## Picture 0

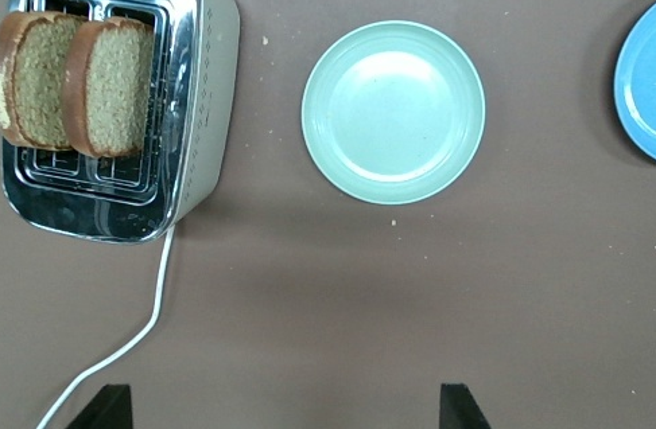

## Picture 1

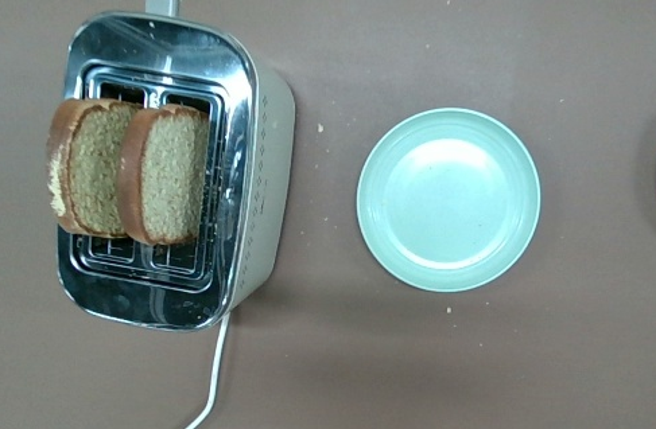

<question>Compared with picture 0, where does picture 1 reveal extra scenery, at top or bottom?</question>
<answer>top</answer>
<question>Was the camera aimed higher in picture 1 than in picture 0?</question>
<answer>yes</answer>
